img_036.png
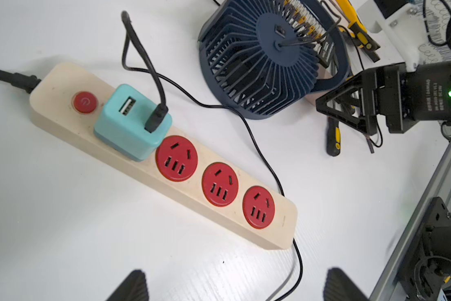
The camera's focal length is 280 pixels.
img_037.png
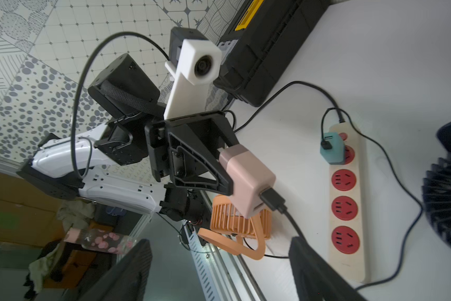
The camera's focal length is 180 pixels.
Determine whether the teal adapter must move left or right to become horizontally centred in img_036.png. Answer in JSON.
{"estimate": "right"}

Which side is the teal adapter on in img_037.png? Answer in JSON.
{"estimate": "right"}

